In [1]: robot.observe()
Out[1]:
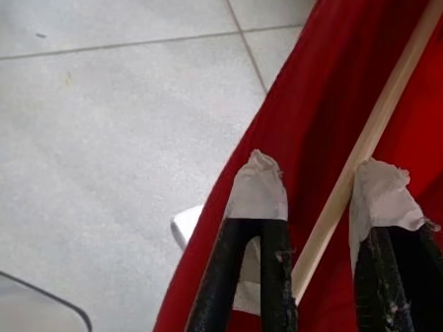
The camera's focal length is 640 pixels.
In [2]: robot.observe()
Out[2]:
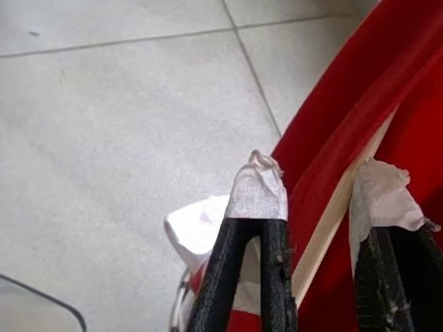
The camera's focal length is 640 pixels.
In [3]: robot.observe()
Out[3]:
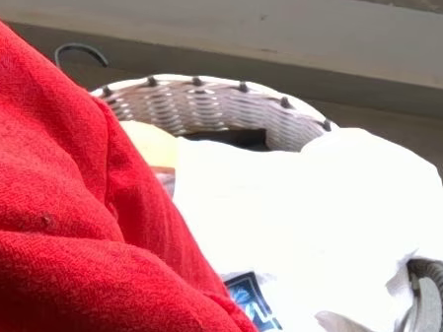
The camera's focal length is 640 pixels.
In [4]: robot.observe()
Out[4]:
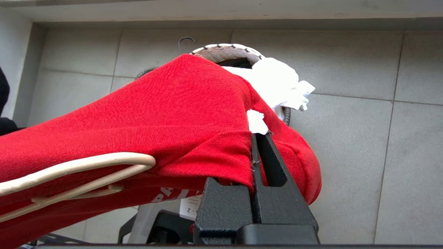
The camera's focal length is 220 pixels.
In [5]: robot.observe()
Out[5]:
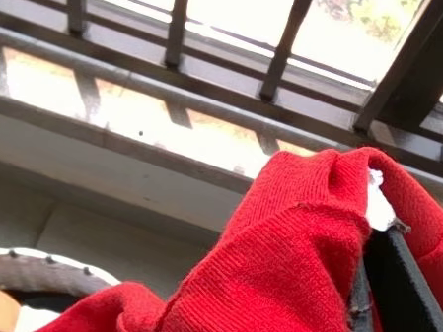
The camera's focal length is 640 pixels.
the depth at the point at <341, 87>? I'd say 88.8 centimetres.
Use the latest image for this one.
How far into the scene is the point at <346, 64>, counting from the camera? Looks like 89.2 centimetres.
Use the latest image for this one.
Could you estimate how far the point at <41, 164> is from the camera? Its depth is about 101.7 centimetres.
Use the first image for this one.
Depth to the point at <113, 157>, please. Depth: 102.2 centimetres.
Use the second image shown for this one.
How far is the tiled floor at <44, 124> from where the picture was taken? The tiled floor at <44, 124> sits about 104.6 centimetres away.
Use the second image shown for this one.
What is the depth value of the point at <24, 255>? That's 91.1 centimetres.
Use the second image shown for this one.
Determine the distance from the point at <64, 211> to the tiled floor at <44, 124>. Around 16.8 centimetres, point to point.
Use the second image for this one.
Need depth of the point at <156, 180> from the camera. 100.5 centimetres, roughly.
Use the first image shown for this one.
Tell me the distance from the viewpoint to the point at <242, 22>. About 122.7 centimetres.
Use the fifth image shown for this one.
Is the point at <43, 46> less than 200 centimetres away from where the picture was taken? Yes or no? yes
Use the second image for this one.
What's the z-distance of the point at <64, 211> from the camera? 95.7 centimetres or so.
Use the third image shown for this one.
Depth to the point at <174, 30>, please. About 88.7 centimetres.
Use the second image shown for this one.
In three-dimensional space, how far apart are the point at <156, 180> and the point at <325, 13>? It's about 51.1 centimetres.
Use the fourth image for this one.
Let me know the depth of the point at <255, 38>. Looks like 92.9 centimetres.
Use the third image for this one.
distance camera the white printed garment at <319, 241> Around 48.6 centimetres.
